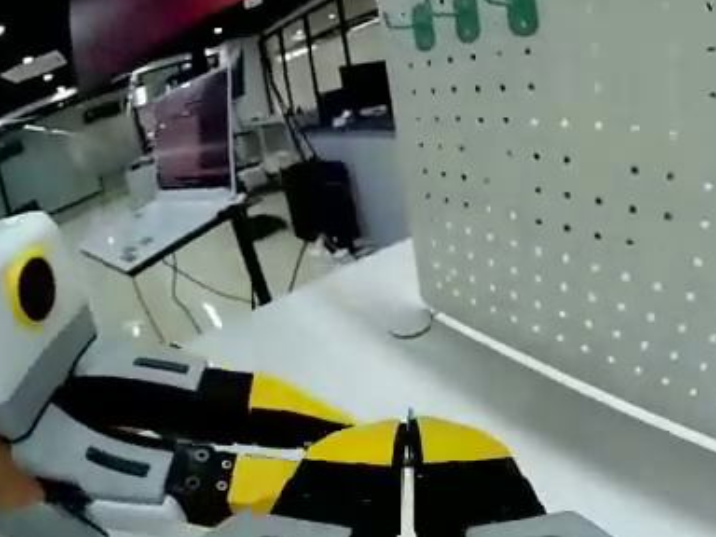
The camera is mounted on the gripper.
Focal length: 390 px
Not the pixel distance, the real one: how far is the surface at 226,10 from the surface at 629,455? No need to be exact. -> roughly 71 centimeters
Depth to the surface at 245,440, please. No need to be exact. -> roughly 15 centimeters
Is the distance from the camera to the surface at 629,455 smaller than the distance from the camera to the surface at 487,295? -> yes
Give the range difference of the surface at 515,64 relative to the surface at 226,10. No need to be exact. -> roughly -23 centimeters
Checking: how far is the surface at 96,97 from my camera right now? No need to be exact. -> roughly 485 centimeters
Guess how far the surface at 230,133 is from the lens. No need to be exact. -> roughly 64 centimeters
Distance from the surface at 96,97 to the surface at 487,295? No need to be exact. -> roughly 682 centimeters
